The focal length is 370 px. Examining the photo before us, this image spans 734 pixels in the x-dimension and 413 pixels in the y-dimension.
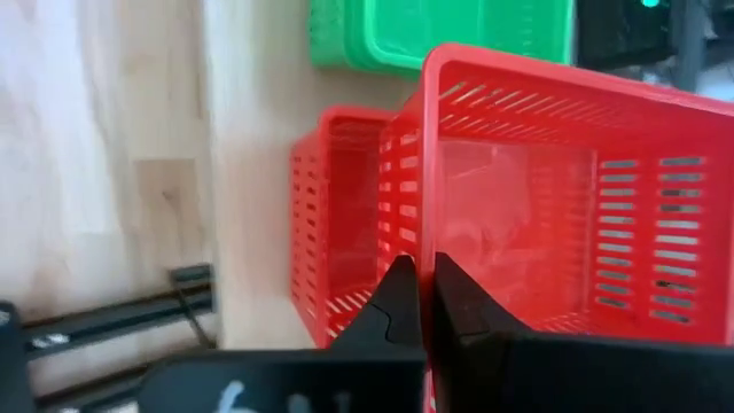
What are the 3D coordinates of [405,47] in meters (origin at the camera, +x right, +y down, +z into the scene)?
(0.026, -0.112, 0.258)

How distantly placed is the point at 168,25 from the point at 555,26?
28.2 cm

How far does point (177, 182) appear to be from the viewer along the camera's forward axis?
308 millimetres

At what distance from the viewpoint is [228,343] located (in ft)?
0.664

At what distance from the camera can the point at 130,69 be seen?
276mm

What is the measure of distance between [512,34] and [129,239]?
32.6 centimetres

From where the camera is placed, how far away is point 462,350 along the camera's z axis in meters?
0.060

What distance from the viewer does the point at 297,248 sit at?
7.92 inches

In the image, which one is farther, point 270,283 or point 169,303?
point 169,303

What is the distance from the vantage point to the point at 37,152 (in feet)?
0.817

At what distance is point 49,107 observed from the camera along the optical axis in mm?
250

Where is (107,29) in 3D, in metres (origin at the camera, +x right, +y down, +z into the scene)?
(-0.187, -0.129, 0.264)

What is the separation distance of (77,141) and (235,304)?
179 millimetres

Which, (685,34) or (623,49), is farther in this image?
(623,49)

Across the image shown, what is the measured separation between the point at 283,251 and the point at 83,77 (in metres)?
0.198

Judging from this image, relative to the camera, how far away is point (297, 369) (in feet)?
0.114

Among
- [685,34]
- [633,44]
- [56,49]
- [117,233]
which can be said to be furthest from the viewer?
[633,44]

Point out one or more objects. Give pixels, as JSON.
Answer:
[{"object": "red basket", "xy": [539, 182]}]
